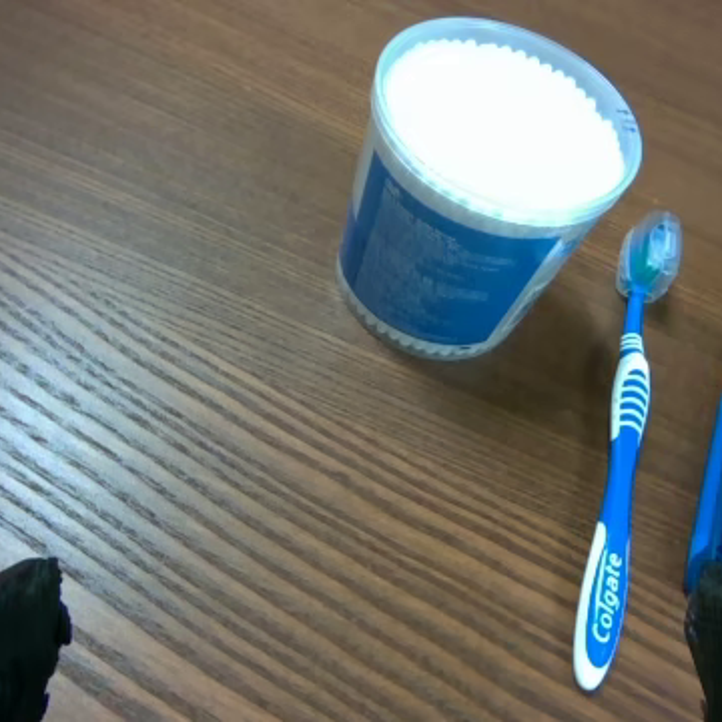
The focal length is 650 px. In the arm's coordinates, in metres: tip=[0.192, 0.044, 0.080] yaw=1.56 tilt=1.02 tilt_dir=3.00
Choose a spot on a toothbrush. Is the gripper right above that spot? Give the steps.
Toothbrush: pixel (652, 241)
Spot straight below the gripper: (298, 667)
Error right in the picture ≈ 0.129 m
Error up in the picture ≈ 0.159 m
Picture right, in the arm's axes = (cos(yaw), sin(yaw)) = (cos(1.56), sin(1.56)) = (0.011, 1.000)
Picture up, in the arm's axes = (-sin(yaw), cos(yaw)) = (-1.000, 0.011)
Move = error right * picture right + error up * picture up = 0.129 * (0.011, 1.000) + 0.159 * (-1.000, 0.011) = (-0.158, 0.131) m
Target = tip + move = (0.192, 0.044) + (-0.158, 0.131) = (0.034, 0.175) m
Length of the move = sqrt((-0.158)^2 + 0.131^2) = 0.205 m
Lined up (within 0.02 m)? 0.205 >= 0.02, so no
